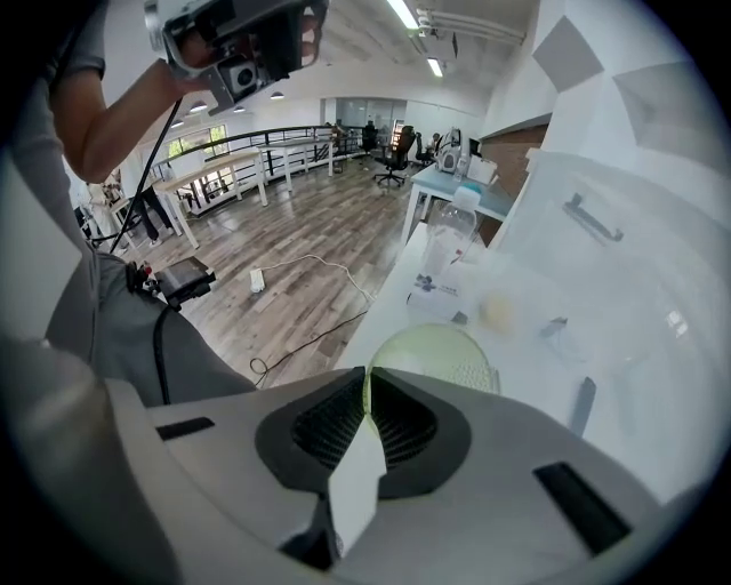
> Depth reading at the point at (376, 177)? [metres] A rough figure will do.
3.4 metres
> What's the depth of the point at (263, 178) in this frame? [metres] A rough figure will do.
2.7 metres
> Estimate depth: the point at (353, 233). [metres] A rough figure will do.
1.9 metres
